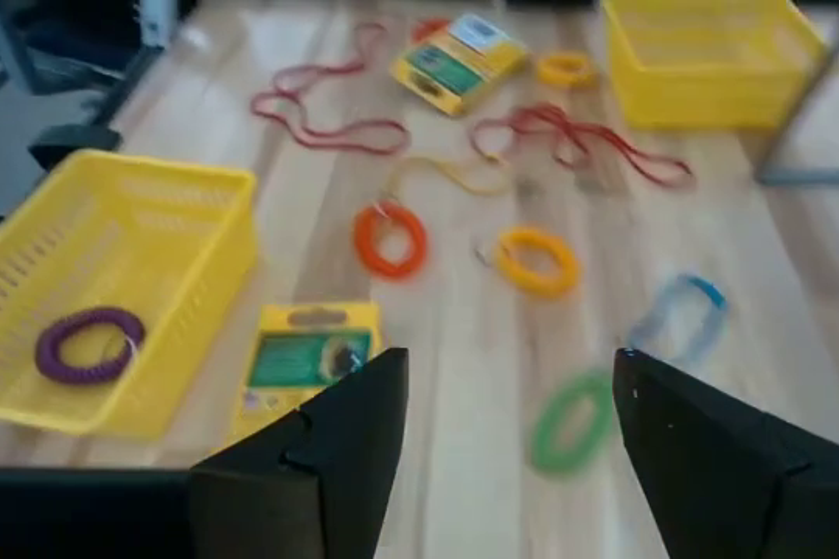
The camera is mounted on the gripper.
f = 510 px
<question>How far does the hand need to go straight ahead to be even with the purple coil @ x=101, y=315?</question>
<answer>Along the gripper's pointing direction, the purple coil @ x=101, y=315 lies ahead of the fingertips by 6.3in.</answer>
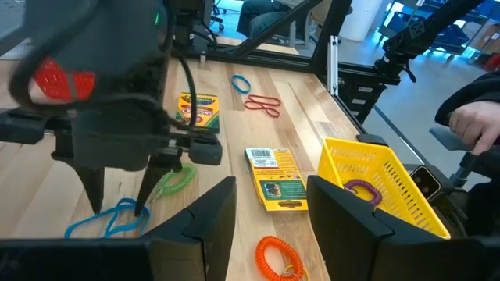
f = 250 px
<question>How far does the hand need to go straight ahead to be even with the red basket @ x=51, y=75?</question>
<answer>Along the gripper's pointing direction, the red basket @ x=51, y=75 lies ahead of the fingertips by 11.0in.</answer>
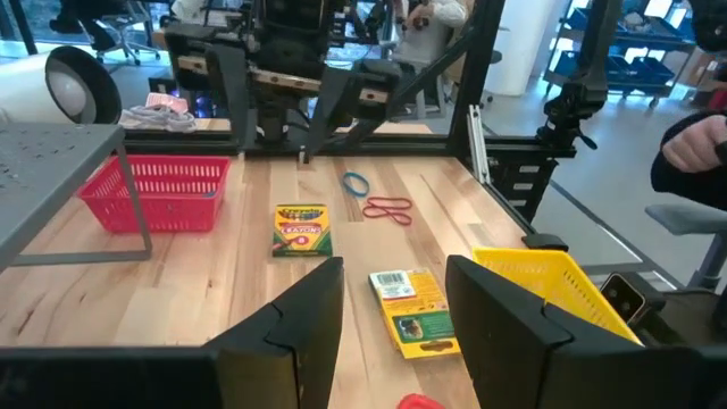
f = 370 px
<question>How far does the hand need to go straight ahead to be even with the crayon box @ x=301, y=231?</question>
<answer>Along the gripper's pointing direction, the crayon box @ x=301, y=231 lies ahead of the fingertips by 13.2in.</answer>
